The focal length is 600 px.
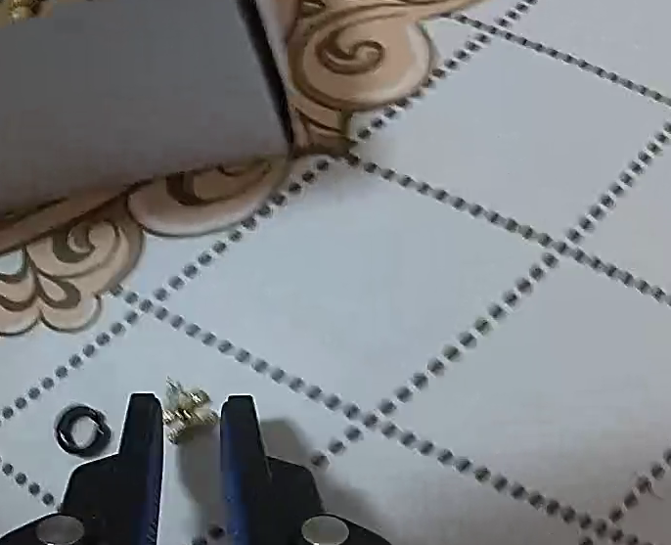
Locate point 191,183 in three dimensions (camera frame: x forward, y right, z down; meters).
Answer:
(0.157, -0.038, -0.024)

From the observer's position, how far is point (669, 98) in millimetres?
153

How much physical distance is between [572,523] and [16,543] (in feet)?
0.376

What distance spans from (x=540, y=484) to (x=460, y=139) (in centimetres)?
8.7

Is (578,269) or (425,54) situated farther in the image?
(425,54)

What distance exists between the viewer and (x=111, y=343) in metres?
0.145

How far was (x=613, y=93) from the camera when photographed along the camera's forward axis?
0.155 meters

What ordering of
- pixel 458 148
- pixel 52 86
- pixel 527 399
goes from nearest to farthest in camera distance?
pixel 52 86, pixel 527 399, pixel 458 148

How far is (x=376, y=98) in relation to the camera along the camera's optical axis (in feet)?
0.524

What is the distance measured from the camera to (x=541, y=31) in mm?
163

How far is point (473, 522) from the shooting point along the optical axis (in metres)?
0.125

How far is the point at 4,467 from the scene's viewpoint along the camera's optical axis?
13.6cm

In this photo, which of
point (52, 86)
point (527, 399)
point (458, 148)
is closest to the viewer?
point (52, 86)

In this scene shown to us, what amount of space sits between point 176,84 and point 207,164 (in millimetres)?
36

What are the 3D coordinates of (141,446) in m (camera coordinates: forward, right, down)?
(0.099, -0.033, 0.031)

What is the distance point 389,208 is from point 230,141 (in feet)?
0.142

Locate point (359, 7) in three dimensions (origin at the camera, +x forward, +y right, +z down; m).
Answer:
(0.170, 0.010, -0.079)

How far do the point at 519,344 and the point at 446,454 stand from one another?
0.099 feet

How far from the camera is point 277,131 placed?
0.146 metres

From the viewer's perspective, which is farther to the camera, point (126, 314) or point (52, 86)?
point (126, 314)

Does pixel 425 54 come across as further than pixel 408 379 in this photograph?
Yes

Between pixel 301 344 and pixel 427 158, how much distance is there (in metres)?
0.057

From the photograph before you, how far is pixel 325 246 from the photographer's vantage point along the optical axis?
5.83 inches
